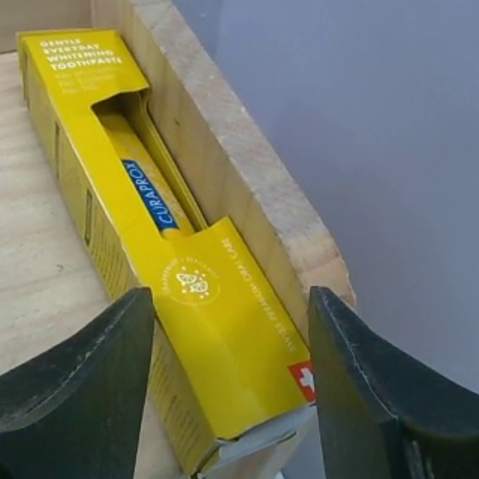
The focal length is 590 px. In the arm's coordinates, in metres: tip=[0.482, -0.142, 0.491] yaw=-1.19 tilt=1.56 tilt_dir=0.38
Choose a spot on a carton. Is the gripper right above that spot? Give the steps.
Carton: at (229, 383)
Spot straight below the gripper: (224, 321)
Gap right in the picture: about 0.003 m
Gap up in the picture: about -0.017 m
Picture right, in the arm's axes = (cos(yaw), sin(yaw)) = (cos(-1.19), sin(-1.19)) = (0.372, -0.928)
Picture up, in the arm's axes = (-sin(yaw), cos(yaw)) = (0.928, 0.372)
Move = gap right * picture right + gap up * picture up = 0.003 * (0.372, -0.928) + (-0.017) * (0.928, 0.372) = (-0.015, -0.009) m
Goal = tip + move = (0.482, -0.142) + (-0.015, -0.009) = (0.467, -0.151) m
Length of the move = sqrt((-0.015)^2 + (-0.009)^2) = 0.017 m
Lined up (within 0.02 m)? 0.017 < 0.02, so yes
